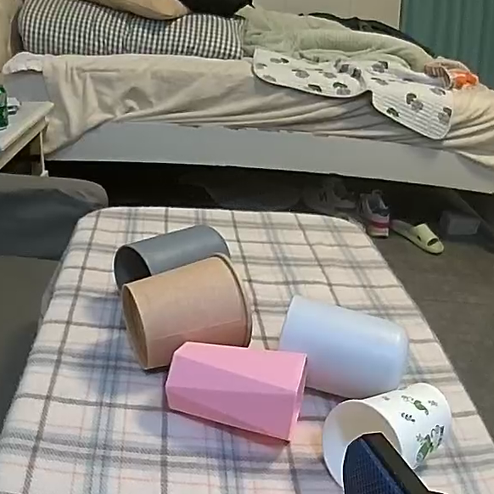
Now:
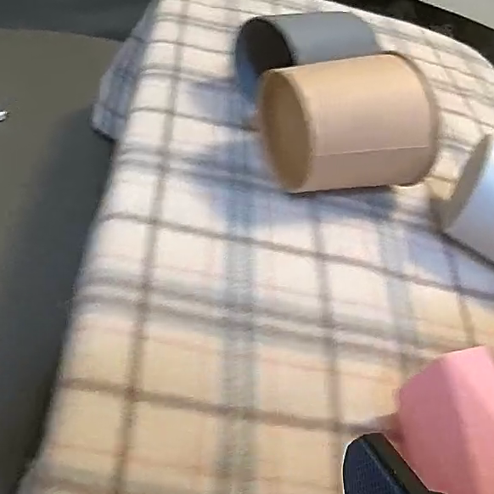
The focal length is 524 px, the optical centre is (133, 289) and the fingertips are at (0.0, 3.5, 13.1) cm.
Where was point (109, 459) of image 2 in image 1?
out of view
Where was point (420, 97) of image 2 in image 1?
[231, 285]
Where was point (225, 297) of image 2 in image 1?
[90, 441]
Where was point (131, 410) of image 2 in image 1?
out of view
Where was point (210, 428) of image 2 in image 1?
out of view
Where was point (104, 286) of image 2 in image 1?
[12, 438]
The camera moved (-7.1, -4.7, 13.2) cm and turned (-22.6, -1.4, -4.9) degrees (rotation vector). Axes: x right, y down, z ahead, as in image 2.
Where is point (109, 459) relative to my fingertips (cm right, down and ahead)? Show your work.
In image 1: out of view, so can't triangulate
Depth: about 20.6 cm
Right of the camera: about -1.0 cm
Down from the camera: about 7.0 cm
Offset = (right, down, depth) - fingertips = (-1.0, 7.0, 20.6) - (0.0, 3.5, 13.1) = (-1.0, 3.5, 7.5) cm
If I closed now, would that point be between the fingertips? no
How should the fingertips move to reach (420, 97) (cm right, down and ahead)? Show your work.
In image 1: (231, 285)
Lens distortion: too large to triangulate
Depth: about 25.3 cm
Right of the camera: about 16.5 cm
Down from the camera: about -11.0 cm
Offset = (right, down, depth) - fingertips = (16.5, -11.0, 25.3) - (0.0, 3.5, 13.1) = (16.5, -14.5, 12.2) cm
If I closed now, would that point be between the fingertips? no
